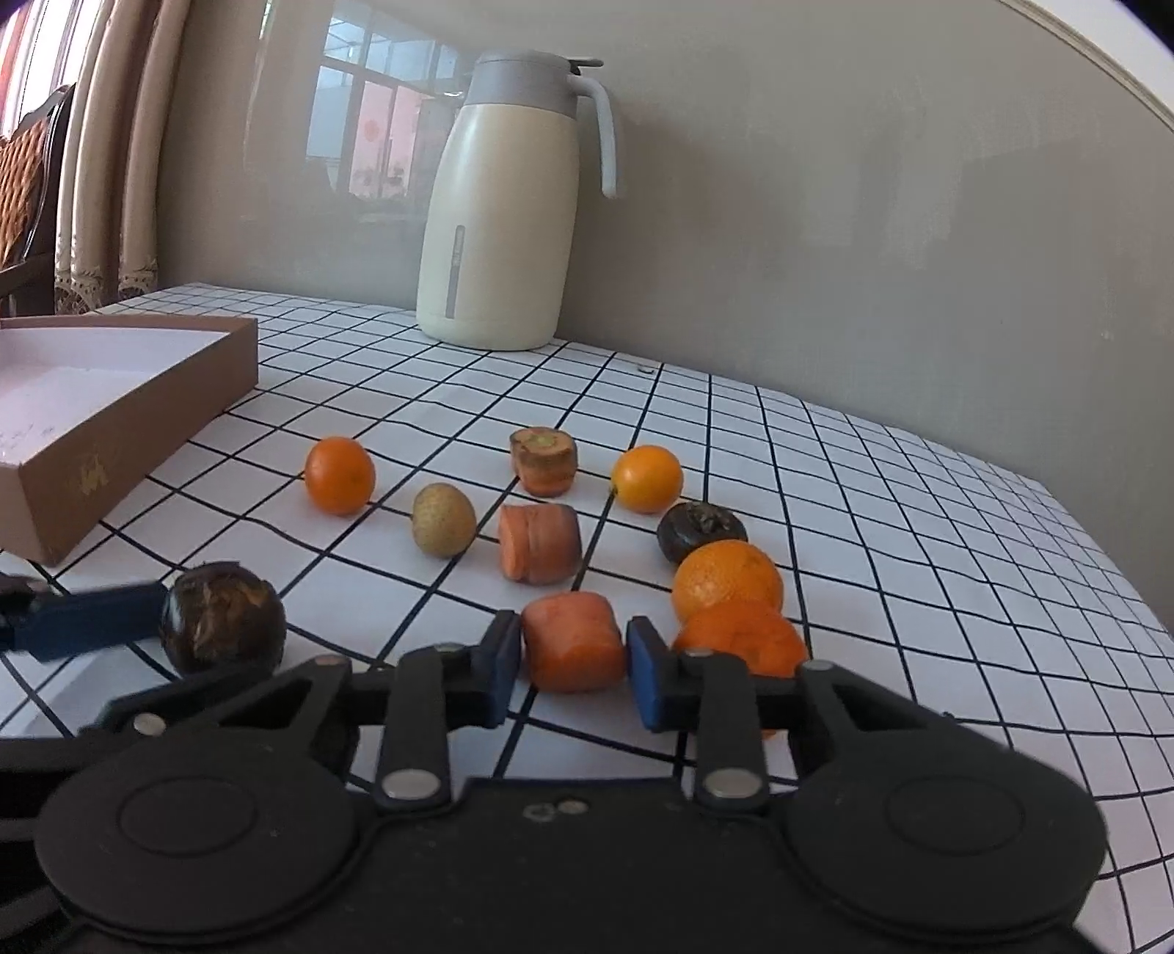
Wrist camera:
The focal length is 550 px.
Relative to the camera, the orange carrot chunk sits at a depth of 13cm.
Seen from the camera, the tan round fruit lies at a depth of 20cm.
